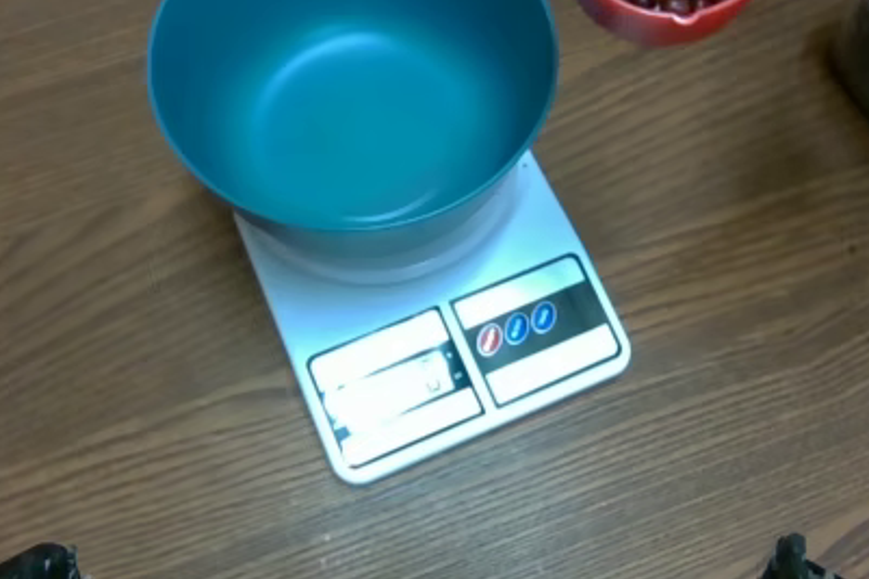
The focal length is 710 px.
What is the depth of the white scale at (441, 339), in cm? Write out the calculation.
Real size ≈ 14.9 cm
Edges: (289, 356), (577, 240)
Apparent size = sqrt((577 - 289)^2 + (356 - 240)^2) = 310 px
Distance = focal length * real size / apparent size = 710 * 14.9 / 310 = 34.1 cm
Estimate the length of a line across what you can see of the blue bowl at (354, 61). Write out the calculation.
Real size ≈ 16.1 cm
Edges: (150, 88), (553, 88)
Apparent size = 553 - 150 = 403 px
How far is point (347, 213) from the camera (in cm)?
33.3
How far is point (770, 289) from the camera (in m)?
0.36
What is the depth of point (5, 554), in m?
0.32
